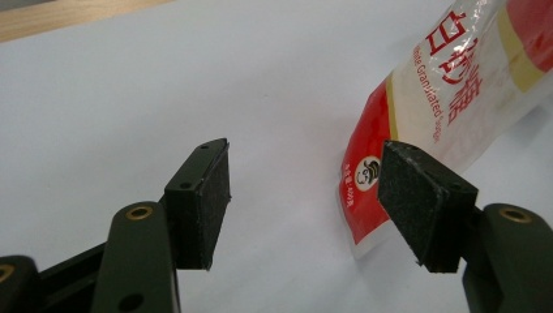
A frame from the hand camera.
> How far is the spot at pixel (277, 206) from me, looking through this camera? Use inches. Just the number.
7.6
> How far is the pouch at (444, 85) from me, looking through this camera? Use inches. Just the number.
5.6
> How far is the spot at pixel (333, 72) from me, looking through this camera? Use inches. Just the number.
11.1
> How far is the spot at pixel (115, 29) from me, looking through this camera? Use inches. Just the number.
10.4
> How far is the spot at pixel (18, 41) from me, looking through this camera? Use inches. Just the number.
9.3
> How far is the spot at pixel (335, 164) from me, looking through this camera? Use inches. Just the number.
8.7
